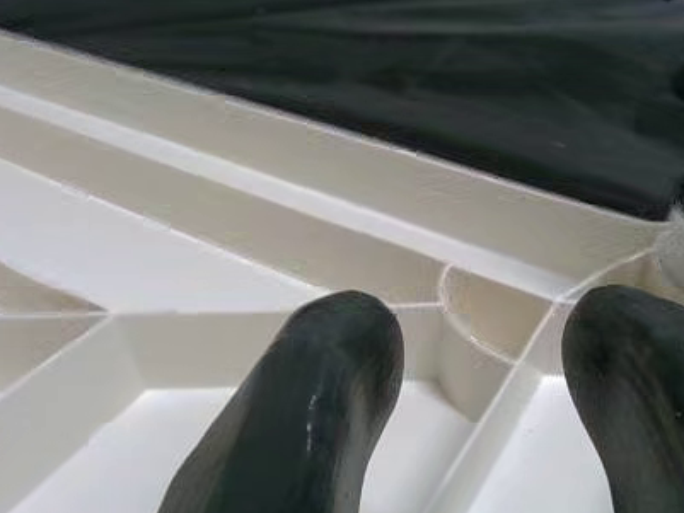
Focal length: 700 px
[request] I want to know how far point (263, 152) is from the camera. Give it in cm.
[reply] Maybe 25.5cm.
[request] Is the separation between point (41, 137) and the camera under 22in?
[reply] yes
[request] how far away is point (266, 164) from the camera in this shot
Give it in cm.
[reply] The camera is 25.6cm from point (266, 164).
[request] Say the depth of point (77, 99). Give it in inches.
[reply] Estimated at 11.7in.
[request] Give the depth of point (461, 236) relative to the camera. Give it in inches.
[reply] It's 8.6in away.
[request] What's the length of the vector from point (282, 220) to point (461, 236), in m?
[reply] Approximately 0.061m.
